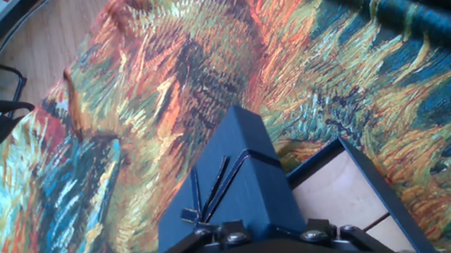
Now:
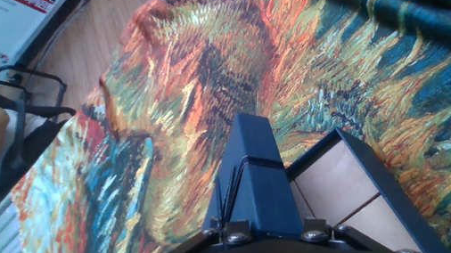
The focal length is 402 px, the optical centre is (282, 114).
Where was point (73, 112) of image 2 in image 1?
[32, 108]
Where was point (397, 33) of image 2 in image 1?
[401, 37]
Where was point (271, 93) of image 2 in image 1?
[258, 95]
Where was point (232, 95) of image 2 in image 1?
[214, 96]
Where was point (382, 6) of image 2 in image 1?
[387, 7]
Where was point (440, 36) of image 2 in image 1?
out of view
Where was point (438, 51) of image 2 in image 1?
[447, 58]
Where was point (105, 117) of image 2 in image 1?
[68, 114]
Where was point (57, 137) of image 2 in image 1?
[11, 134]
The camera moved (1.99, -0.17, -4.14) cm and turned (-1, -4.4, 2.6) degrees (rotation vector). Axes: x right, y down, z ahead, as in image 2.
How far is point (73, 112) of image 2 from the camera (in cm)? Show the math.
Match in image 1: (32, 108)
Lens distortion: small
Corrected for the turn = (32, 108) rotated by (1, 4.4, -2.6) degrees = (73, 112)
Parallax in x = 73 − 73 = 0 px, too small to triangulate
Estimated depth ≈ 180.3 cm
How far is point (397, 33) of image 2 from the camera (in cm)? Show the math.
Match in image 1: (401, 37)
Lens distortion: small
Corrected for the turn = (401, 37) rotated by (1, 4.4, -2.6) degrees = (432, 21)
Parallax in x = 432 − 397 = 35 px
Pixels from centre = 432 − 282 = 150 px
Depth = (focal length × move right − pixels from centre × move ahead) ÷ parallax = (402 × 1.99 − 150 × (-4.14)) ÷ 35 = (799.98 − (-621)) ÷ 35 = 1420.98 ÷ 35 = 40.6 cm
